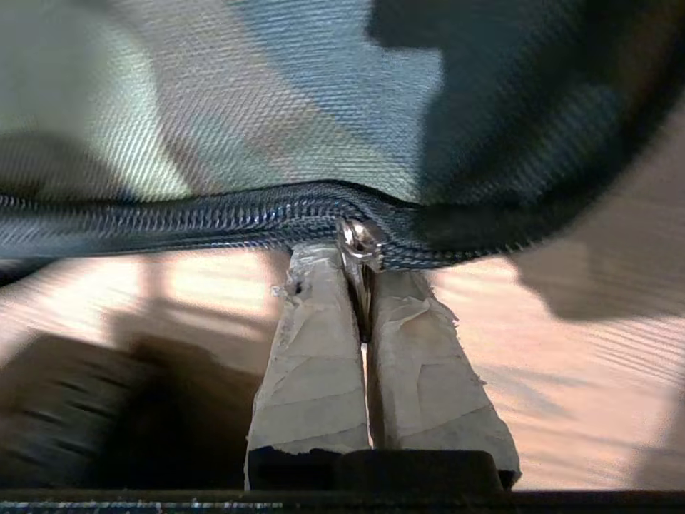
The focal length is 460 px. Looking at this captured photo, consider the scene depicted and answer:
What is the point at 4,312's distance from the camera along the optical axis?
0.404 meters

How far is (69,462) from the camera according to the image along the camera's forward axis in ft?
0.902

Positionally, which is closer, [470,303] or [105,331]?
[470,303]

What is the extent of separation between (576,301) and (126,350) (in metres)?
0.353

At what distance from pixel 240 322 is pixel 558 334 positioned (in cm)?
22.2

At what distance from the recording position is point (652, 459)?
340 millimetres

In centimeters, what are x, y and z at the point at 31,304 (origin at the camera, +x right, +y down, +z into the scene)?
(-27.7, 4.2, 39.1)

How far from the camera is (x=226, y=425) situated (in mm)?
408

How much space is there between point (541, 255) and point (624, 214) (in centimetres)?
4.7

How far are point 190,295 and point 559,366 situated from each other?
10.52 inches

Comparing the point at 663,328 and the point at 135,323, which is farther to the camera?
the point at 135,323

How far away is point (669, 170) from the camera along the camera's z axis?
24.4cm

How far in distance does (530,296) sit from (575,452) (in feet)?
0.481

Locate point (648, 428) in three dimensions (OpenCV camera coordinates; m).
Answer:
(0.210, 0.119, 0.327)

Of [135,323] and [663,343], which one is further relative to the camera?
[135,323]

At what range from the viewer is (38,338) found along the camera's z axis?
1.354 feet

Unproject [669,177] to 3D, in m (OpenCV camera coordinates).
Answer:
(0.168, -0.041, 0.245)

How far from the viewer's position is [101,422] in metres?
0.299

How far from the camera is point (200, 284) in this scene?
341 mm

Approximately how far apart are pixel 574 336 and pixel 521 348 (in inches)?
1.30

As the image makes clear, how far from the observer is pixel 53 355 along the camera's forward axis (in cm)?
41.7
